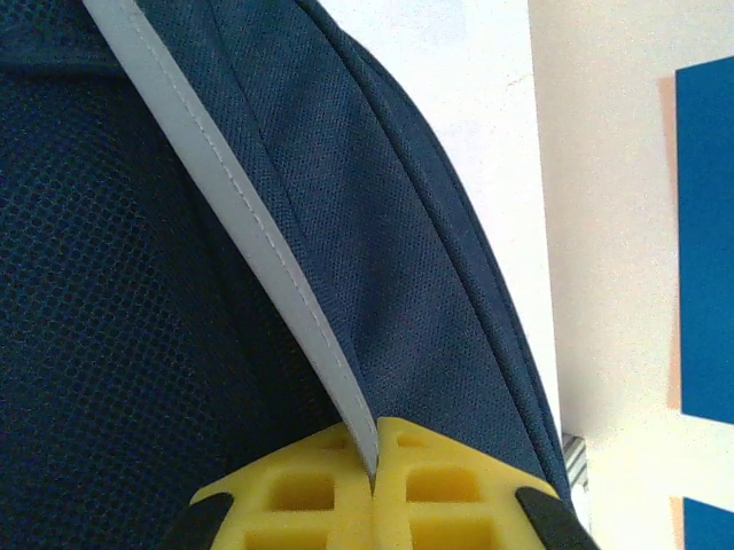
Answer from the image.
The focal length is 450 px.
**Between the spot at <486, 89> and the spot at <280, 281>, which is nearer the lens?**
the spot at <280, 281>

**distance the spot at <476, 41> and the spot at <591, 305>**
38.4 centimetres

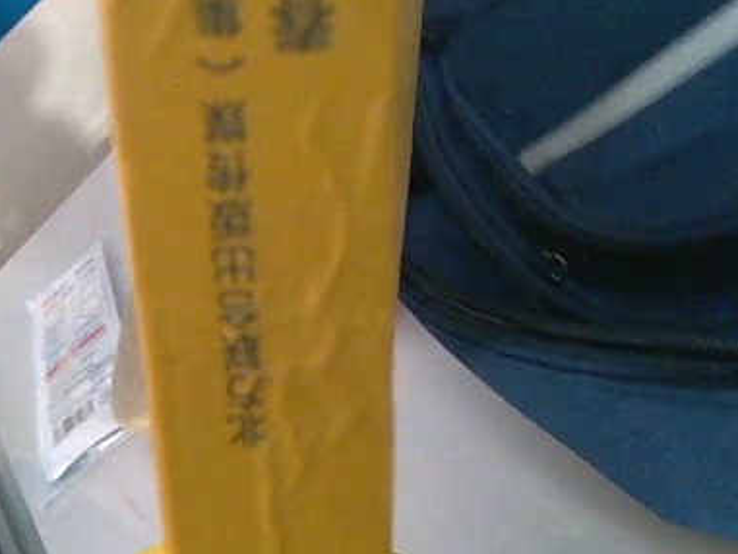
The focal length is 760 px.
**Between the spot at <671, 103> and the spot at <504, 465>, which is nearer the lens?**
the spot at <671, 103>

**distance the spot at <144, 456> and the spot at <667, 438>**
27.6 centimetres

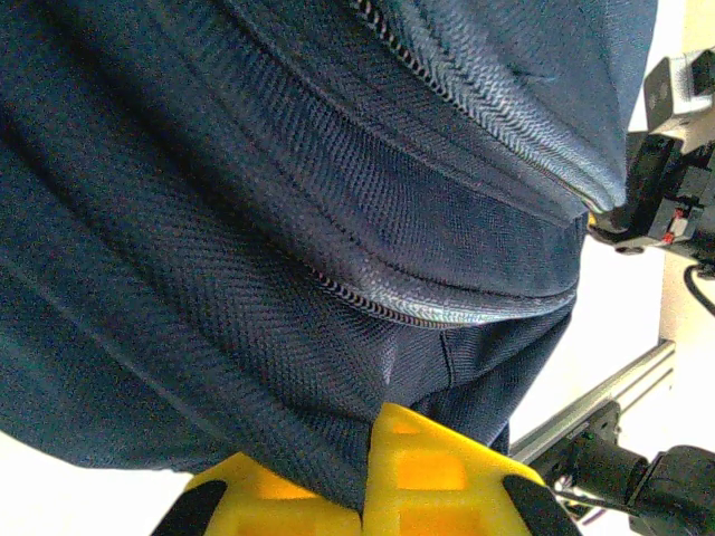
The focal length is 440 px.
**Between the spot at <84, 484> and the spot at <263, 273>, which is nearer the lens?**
the spot at <263, 273>

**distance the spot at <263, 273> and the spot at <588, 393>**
53.3 centimetres

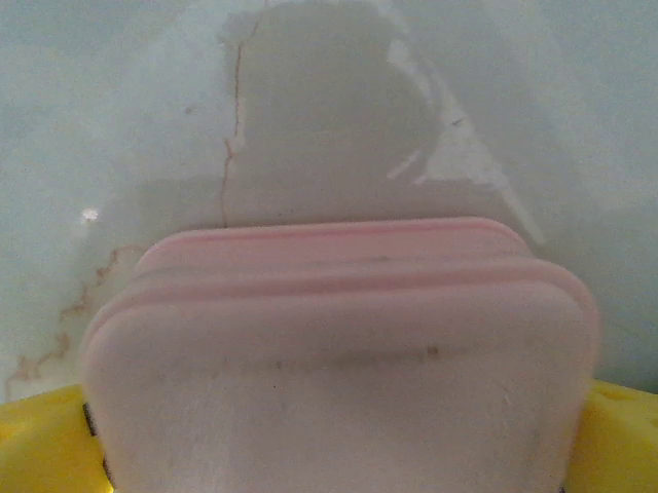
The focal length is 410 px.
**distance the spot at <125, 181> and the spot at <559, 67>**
8.6 centimetres

